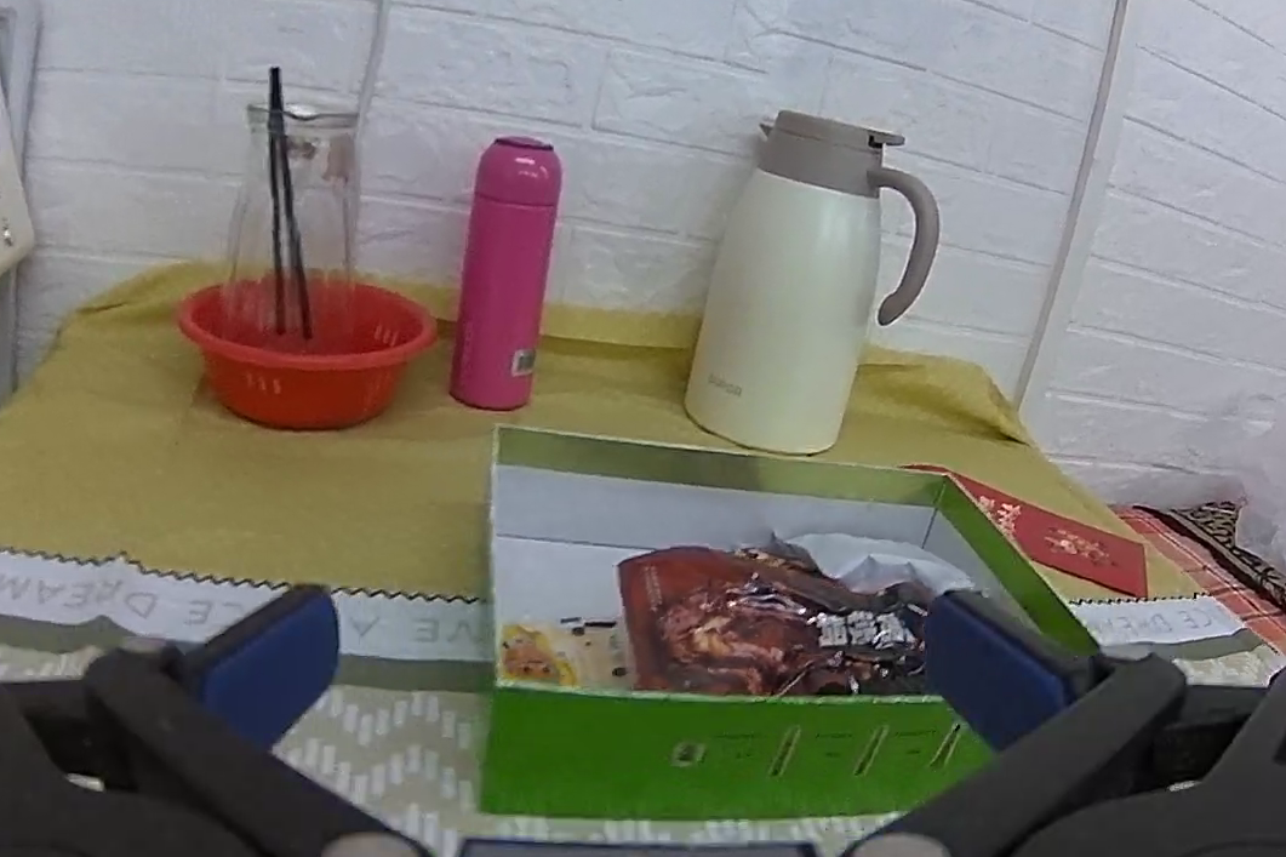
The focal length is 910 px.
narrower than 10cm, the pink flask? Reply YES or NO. YES.
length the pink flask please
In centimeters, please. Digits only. 19.9
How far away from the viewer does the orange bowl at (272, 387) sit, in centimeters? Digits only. 54.0
